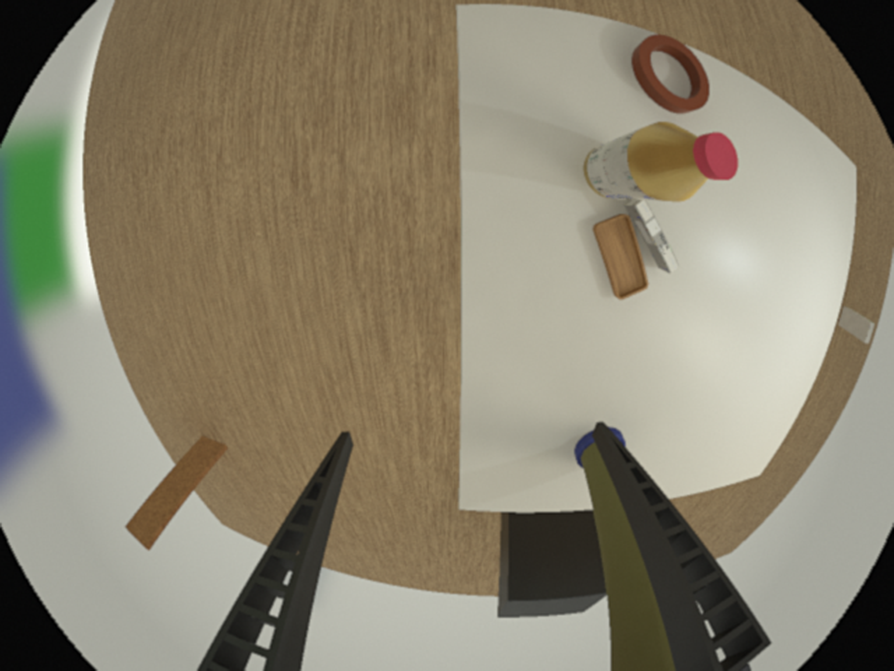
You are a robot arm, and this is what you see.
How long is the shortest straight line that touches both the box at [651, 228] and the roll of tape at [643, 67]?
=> 135 millimetres
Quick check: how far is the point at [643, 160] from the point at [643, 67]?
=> 201 millimetres
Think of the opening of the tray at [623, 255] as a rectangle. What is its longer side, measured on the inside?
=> 92 millimetres
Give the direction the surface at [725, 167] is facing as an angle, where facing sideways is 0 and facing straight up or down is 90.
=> 90 degrees
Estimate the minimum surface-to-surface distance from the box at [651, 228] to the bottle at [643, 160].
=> 10 millimetres
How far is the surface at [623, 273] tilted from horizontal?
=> 0 degrees
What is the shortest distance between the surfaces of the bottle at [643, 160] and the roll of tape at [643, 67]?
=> 94 millimetres
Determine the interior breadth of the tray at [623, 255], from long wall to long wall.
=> 42 millimetres
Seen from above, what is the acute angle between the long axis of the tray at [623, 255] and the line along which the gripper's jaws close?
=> 64 degrees
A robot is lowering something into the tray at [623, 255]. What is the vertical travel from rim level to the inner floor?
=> 8 millimetres
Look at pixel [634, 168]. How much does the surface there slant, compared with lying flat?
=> 89 degrees
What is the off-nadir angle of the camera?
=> 26 degrees
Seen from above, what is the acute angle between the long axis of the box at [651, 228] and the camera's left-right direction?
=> 48 degrees
